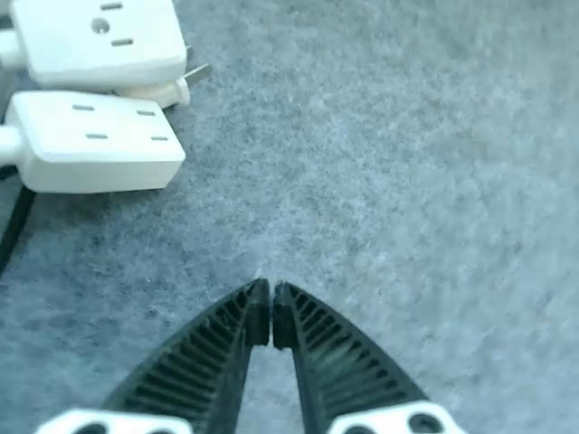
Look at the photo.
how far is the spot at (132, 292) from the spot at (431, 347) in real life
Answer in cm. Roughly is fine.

about 12 cm

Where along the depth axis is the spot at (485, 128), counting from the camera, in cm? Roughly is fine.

about 20 cm

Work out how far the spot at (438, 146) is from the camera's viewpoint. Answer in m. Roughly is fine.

about 0.19 m

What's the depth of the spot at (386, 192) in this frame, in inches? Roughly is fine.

about 7 in

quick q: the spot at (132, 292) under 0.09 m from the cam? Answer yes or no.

no

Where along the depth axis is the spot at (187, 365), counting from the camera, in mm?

about 94 mm

